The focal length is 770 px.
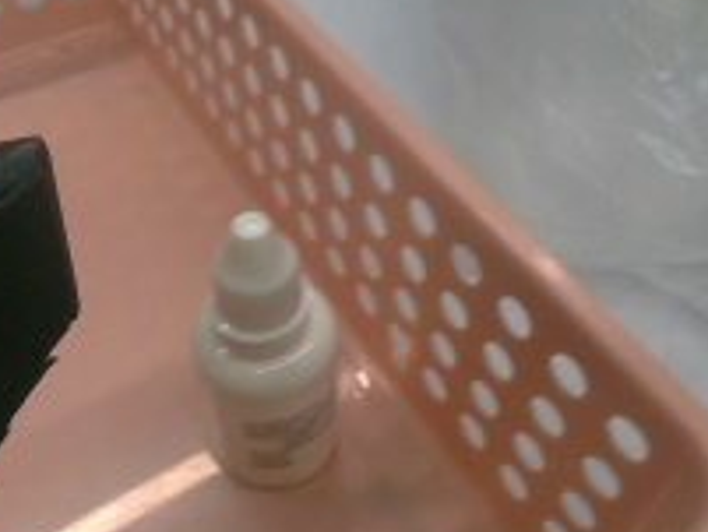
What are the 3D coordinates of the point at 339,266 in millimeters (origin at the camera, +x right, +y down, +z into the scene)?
(-3, 0, 212)

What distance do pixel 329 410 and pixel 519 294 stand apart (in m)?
0.058

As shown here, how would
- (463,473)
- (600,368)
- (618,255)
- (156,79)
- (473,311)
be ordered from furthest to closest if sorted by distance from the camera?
(156,79) > (618,255) > (463,473) > (473,311) > (600,368)

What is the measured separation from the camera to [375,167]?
16.9cm

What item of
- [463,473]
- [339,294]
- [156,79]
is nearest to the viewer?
[463,473]

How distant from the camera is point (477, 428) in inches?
7.00

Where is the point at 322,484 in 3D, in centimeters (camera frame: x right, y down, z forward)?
(-0.7, 5.4, 19.5)

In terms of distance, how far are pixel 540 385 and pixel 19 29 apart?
23.5 centimetres

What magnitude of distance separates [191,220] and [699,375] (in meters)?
0.159

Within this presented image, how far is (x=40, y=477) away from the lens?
0.643 ft

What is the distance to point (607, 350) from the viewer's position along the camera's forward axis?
0.127 meters

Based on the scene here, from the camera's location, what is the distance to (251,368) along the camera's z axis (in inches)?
6.09

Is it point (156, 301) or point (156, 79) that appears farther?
point (156, 79)

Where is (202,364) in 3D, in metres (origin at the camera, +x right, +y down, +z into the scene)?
(-0.031, 0.020, 0.160)

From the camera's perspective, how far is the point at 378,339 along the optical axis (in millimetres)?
207

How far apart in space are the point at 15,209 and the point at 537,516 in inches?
5.39

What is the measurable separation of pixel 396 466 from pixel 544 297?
3.16 inches

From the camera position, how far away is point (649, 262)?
23.6cm

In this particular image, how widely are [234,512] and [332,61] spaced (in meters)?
0.110

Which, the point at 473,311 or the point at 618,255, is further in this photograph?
the point at 618,255

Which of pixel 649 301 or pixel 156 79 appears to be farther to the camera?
pixel 156 79

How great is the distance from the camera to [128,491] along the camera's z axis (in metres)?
0.194

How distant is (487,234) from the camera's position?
0.465 ft
